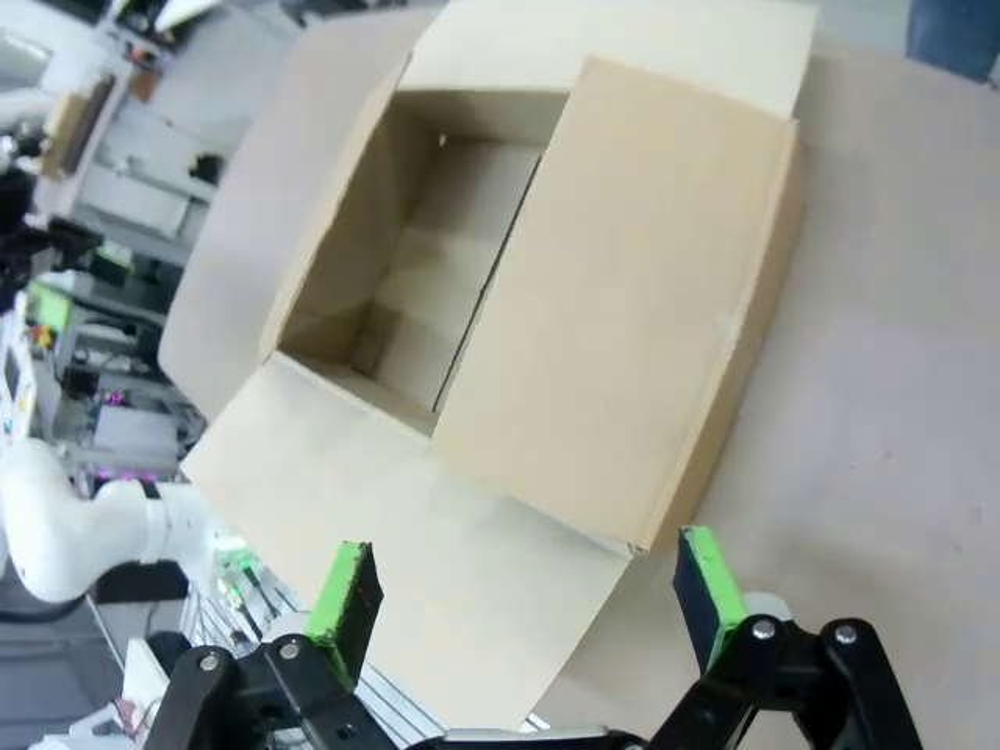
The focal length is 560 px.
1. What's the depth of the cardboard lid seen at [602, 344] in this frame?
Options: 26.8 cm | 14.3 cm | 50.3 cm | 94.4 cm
26.8 cm
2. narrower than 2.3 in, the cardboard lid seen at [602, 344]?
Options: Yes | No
No
